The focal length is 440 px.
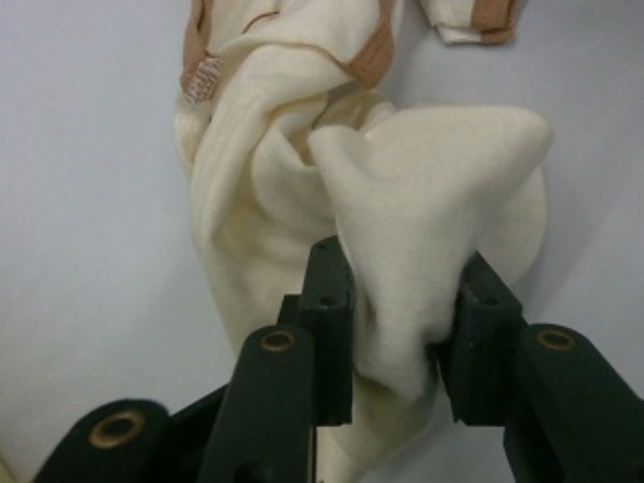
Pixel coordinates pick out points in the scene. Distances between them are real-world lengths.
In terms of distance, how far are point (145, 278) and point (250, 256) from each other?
7.4 cm

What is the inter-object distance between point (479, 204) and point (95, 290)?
0.147 m

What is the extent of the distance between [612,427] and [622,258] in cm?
10.0

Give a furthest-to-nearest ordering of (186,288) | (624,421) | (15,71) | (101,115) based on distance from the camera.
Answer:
(15,71) → (101,115) → (186,288) → (624,421)

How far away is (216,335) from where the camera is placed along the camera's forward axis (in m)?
0.153

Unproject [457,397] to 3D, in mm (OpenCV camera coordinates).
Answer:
(25, 29, 79)

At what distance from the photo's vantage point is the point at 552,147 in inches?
5.74

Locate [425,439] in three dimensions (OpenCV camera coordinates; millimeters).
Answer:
(31, 58, 126)

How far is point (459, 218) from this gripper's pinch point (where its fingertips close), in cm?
3.2

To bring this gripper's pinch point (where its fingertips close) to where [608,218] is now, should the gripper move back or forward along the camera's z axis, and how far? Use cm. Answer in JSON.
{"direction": "forward", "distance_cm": 2.1}

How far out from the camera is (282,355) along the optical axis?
6.7 centimetres

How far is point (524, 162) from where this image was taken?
0.090 metres

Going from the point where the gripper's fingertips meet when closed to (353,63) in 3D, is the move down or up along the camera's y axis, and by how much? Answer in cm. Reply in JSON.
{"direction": "up", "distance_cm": 4.9}

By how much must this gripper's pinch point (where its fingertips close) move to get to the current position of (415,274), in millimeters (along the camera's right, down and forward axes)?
(0, -1, -30)

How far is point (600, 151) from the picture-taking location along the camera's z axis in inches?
5.56

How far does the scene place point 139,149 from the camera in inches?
7.48

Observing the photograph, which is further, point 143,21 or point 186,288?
point 143,21

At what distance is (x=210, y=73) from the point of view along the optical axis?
0.109 meters

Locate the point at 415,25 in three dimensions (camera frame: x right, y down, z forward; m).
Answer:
(0.039, -0.090, 0.178)

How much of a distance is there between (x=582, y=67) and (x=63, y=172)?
0.704 ft

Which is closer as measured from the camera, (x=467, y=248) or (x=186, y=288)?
(x=467, y=248)

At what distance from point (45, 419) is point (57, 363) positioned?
19 mm

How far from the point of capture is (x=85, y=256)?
0.178m

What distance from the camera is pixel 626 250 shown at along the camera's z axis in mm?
129

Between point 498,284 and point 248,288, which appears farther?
point 248,288

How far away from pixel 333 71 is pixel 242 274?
54mm

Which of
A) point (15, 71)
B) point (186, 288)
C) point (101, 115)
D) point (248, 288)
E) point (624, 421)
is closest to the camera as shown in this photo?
point (624, 421)
